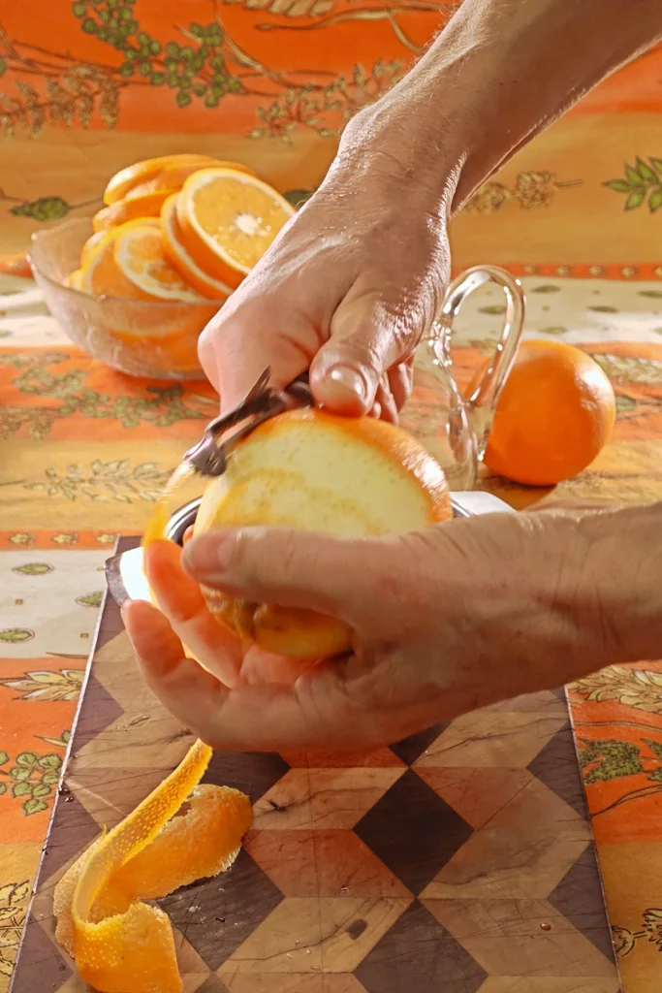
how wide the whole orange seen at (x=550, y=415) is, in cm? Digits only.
7.5
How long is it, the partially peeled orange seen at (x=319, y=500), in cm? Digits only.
9.3
